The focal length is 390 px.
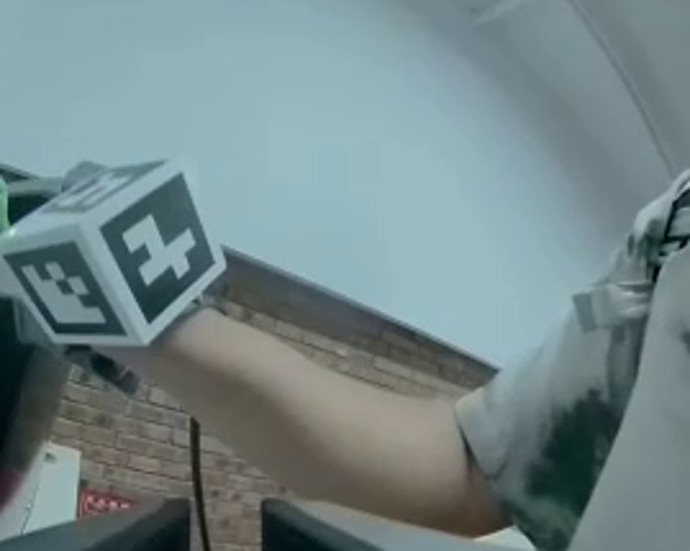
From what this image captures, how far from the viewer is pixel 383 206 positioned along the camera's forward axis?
1.484 meters

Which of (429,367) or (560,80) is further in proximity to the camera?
(560,80)

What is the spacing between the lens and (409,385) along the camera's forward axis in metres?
1.720

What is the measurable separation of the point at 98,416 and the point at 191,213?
1.138m

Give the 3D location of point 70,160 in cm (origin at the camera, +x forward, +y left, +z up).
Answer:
(82.8, 69.7, 32.5)

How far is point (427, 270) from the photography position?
162.5cm

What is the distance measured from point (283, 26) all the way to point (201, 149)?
596 millimetres

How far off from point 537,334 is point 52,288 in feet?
7.860

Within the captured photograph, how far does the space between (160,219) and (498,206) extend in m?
2.016

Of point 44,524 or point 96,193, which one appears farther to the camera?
point 44,524

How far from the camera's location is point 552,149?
2.363 metres

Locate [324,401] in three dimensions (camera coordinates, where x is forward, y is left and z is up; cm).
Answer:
(23.3, 1.1, -7.7)

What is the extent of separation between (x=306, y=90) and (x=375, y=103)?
31.6 cm

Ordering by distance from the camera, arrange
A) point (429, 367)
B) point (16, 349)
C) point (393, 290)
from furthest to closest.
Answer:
point (429, 367) > point (393, 290) > point (16, 349)

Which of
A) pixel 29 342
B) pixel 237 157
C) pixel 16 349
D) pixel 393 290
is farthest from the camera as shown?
pixel 393 290

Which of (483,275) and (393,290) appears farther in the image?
(483,275)

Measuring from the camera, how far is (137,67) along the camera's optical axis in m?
0.945

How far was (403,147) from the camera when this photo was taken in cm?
157.0

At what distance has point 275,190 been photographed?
1.208 m

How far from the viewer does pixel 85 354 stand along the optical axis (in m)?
0.194

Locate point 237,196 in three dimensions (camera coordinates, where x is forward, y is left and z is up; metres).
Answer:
(1.125, 0.314, 0.244)

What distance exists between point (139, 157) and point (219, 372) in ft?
3.164

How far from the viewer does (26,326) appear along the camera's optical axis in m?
0.161
